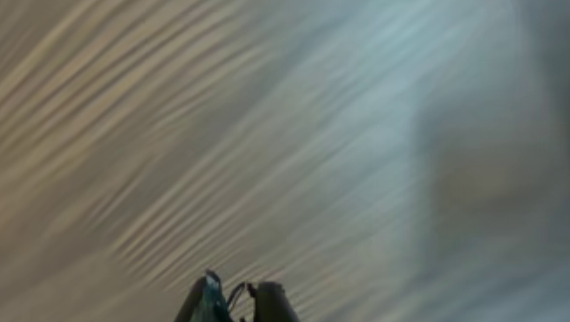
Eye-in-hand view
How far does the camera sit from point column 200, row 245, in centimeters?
23.9 cm
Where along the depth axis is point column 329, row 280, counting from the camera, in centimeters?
22.3 cm
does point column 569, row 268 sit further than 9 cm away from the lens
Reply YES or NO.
YES
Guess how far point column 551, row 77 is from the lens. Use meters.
0.181 m
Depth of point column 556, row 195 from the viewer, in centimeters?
18.9 cm
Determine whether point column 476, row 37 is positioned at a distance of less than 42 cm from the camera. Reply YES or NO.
YES
